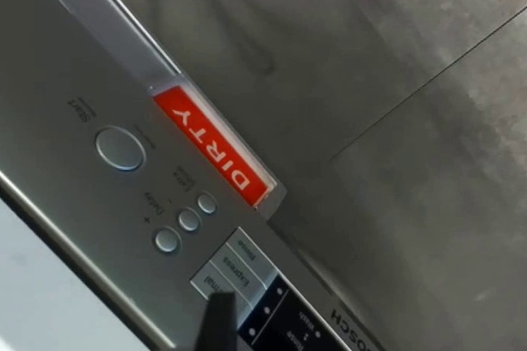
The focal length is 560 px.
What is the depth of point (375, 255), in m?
1.041
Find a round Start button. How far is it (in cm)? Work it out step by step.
Pixel: (120, 148)
Opposite edges: (99, 132), (141, 166)
Span in pixels = √((141 - 99)² + (166 - 132)²) = 54 px
Actual span ≈ 2.2 cm
Distance = focal length × actual span / span in pixels = 560 × 2.2 / 54 = 22.8 cm
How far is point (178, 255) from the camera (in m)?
0.232
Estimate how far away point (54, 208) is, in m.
0.206
